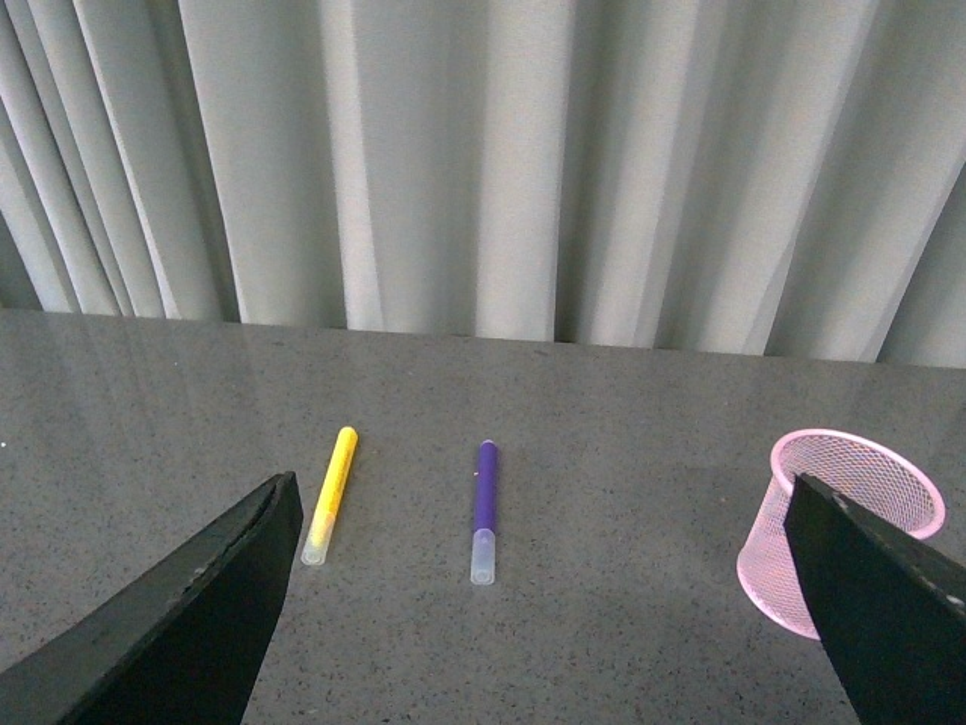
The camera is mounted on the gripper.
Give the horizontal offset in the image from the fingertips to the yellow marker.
Left: 12.0 centimeters

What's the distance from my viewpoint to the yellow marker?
About 43.8 centimeters

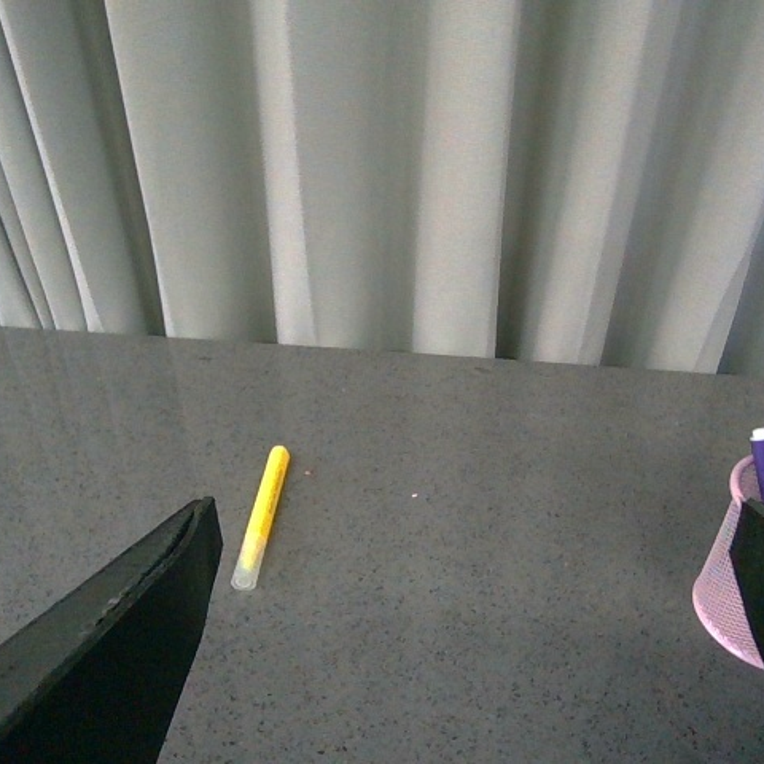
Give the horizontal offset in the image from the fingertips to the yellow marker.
Left: 11.3 centimeters

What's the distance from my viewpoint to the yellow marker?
About 42.4 centimeters

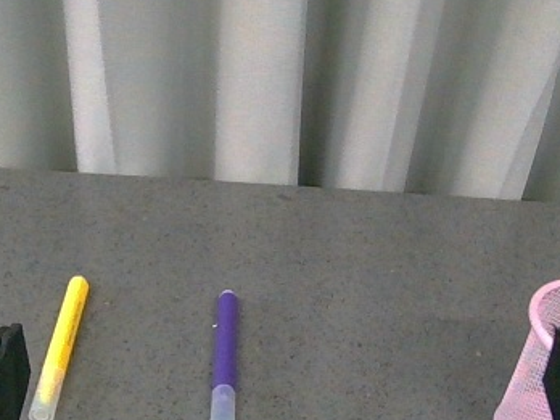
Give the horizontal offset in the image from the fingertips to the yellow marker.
Left: 12.0 centimeters

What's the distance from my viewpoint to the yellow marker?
About 41.4 centimeters

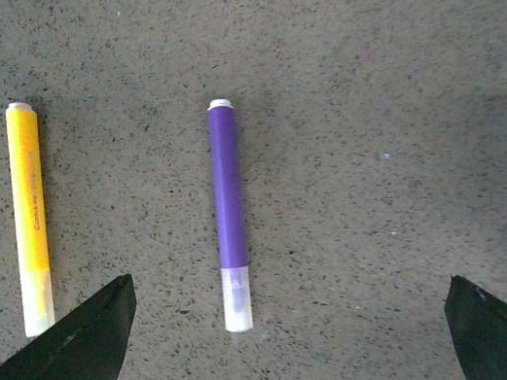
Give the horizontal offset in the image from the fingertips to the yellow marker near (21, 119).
Left: 13.9 centimeters

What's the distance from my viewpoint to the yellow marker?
About 21.9 centimeters

